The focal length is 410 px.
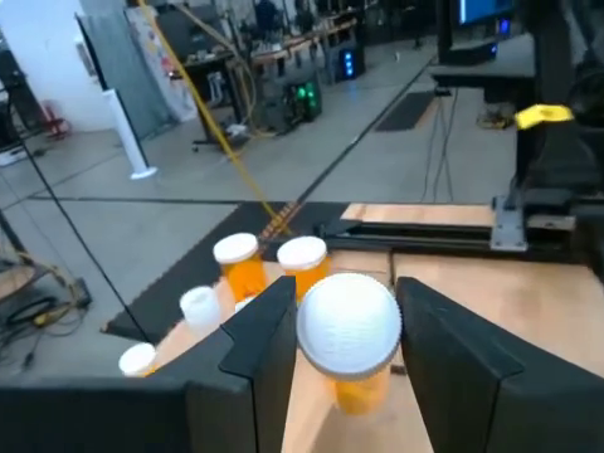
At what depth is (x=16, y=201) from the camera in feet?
14.29

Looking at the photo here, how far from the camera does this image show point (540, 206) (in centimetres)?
31.7

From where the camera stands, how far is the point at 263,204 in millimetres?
3089

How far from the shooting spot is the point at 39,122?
19.072ft

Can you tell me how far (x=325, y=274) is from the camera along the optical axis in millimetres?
384

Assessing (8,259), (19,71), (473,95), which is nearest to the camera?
(8,259)

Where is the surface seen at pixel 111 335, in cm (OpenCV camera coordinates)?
(-97.2, 55.6, 208.1)

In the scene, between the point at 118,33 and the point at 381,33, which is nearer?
the point at 118,33

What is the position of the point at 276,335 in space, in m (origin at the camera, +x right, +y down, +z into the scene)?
(-0.005, 0.020, 0.076)

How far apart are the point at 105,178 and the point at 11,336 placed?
2.74 m

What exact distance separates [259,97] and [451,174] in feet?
8.69

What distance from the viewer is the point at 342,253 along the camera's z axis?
752mm

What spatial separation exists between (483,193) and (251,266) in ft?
8.08

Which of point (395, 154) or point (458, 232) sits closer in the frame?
point (458, 232)

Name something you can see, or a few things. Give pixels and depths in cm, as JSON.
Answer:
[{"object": "white cap", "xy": [346, 326], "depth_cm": 10.2}]

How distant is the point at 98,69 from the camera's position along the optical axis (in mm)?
4710

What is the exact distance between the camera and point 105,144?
560.7 cm

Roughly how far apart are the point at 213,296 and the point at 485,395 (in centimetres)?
31.6
